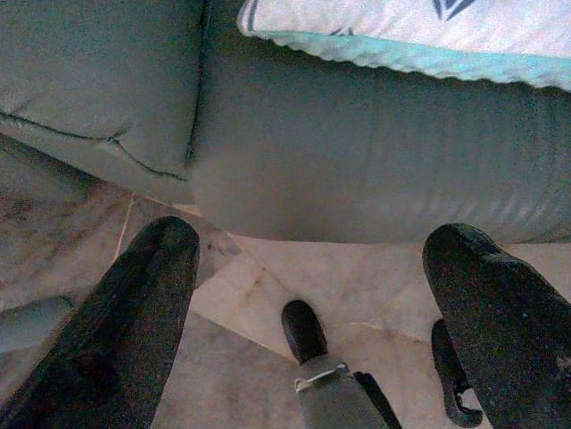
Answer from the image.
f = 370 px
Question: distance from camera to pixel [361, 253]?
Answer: 28.7 inches

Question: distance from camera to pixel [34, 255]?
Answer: 28.7 inches

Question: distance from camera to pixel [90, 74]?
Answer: 7.8 inches

